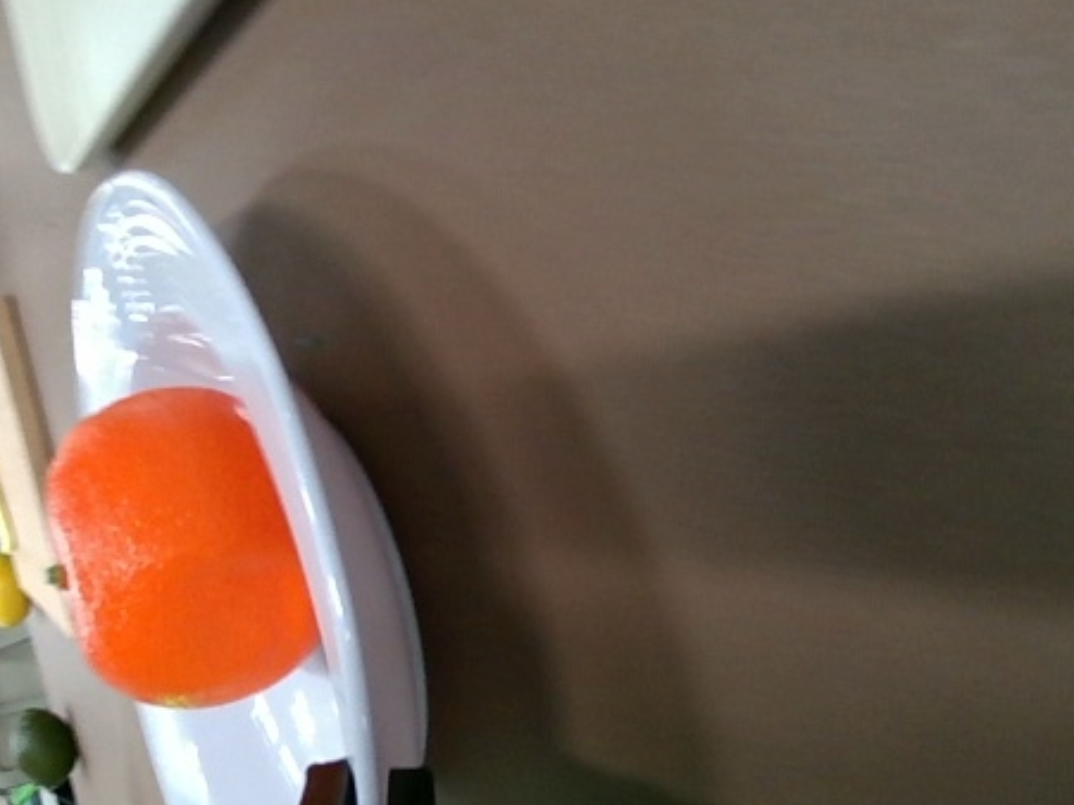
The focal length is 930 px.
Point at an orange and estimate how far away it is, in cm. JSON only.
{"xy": [170, 527], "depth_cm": 18.0}
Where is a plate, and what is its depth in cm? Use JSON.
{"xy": [163, 313], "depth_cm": 22.7}
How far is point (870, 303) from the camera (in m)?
0.096
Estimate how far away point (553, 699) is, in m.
0.164
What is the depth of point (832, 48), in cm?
9.3
